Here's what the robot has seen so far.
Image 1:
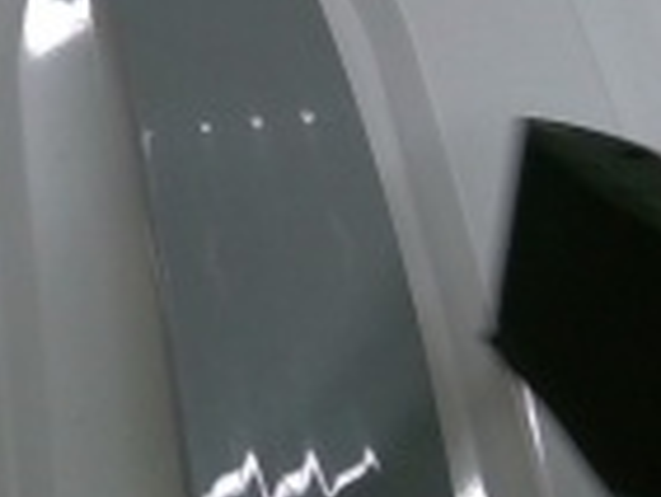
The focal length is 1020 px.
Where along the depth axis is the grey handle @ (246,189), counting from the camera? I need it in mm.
96 mm

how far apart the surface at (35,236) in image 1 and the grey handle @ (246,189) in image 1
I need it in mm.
23 mm

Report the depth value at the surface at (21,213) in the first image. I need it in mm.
102 mm

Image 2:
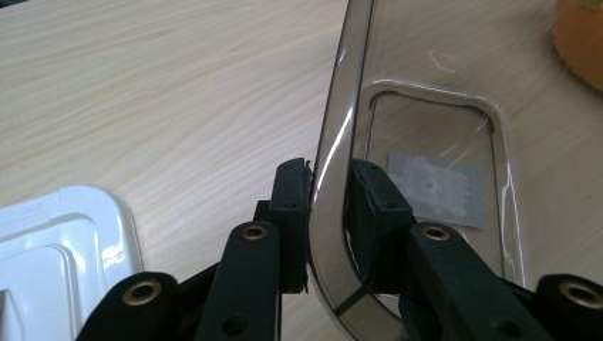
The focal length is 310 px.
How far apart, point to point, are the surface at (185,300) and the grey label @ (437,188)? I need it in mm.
209 mm

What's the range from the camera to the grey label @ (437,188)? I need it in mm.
230 mm

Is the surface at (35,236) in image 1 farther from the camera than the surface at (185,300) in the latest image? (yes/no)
yes

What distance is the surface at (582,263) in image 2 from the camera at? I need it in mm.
210 mm

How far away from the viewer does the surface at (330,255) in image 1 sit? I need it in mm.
96 mm

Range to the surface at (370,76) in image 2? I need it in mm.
283 mm

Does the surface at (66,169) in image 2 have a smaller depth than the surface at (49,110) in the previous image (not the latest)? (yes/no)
no

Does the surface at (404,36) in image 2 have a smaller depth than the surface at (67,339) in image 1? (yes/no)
no

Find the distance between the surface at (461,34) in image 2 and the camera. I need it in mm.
311 mm

